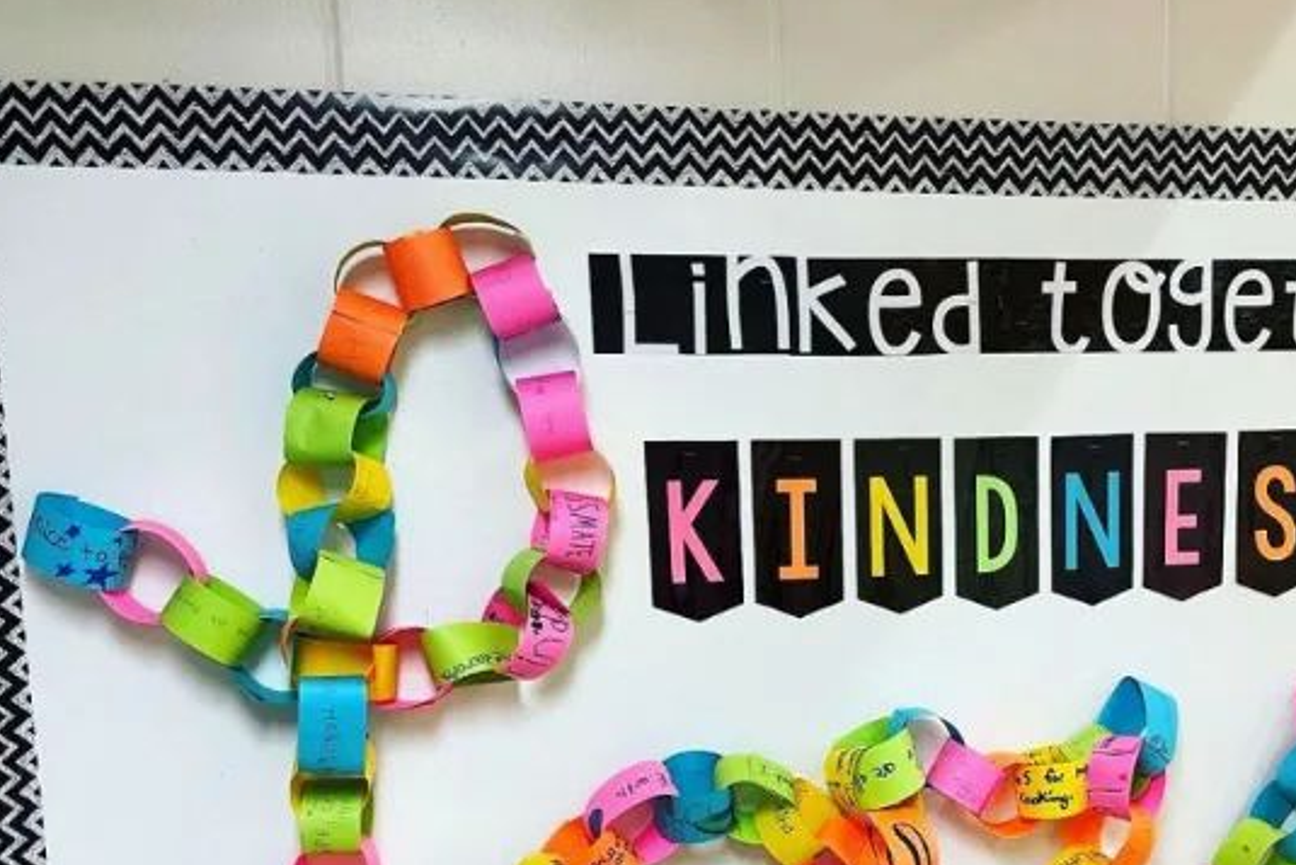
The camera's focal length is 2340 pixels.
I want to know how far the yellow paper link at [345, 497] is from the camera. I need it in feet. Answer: 7.0 ft
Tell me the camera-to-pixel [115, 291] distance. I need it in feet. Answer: 6.9 ft
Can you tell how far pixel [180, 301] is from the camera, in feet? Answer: 6.9 ft
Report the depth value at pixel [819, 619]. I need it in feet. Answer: 7.5 ft
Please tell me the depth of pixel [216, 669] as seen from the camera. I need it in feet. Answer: 7.1 ft
